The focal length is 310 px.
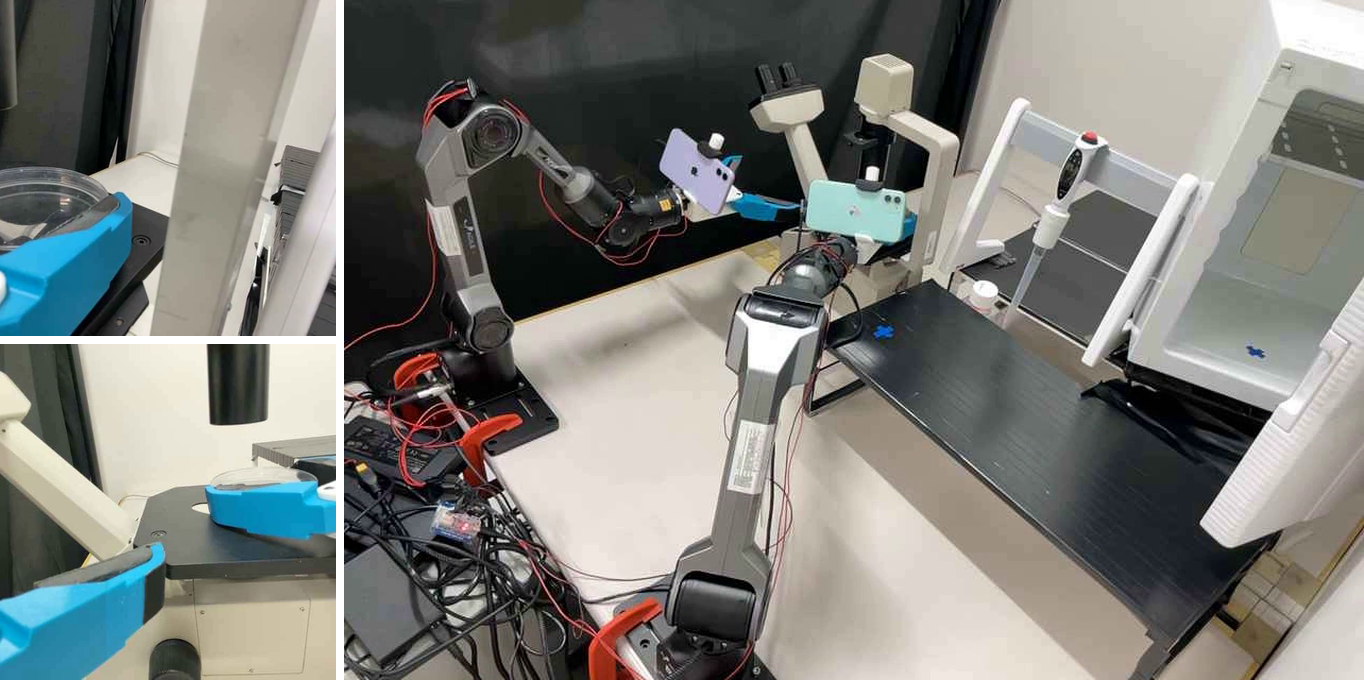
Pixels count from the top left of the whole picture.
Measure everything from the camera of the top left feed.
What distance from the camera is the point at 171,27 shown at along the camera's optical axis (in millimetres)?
879

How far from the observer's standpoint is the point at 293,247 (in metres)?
0.155

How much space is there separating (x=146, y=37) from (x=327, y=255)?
2.904ft

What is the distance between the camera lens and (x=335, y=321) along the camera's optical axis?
0.179 m

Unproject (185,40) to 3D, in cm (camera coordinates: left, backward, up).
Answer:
(-4.9, -87.0, 35.0)

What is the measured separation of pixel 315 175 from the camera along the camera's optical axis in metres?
0.150

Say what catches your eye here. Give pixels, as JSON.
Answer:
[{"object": "petri dish", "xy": [21, 203]}]

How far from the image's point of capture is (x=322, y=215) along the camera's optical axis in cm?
14.7

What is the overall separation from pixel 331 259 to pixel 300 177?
19.4 centimetres

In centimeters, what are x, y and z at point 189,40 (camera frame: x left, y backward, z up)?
(-5.8, -86.6, 34.9)

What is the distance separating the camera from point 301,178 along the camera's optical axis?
0.328 metres

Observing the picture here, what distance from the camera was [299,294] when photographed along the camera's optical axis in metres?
0.156

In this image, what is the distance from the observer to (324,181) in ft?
0.479

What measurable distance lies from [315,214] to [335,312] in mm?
76
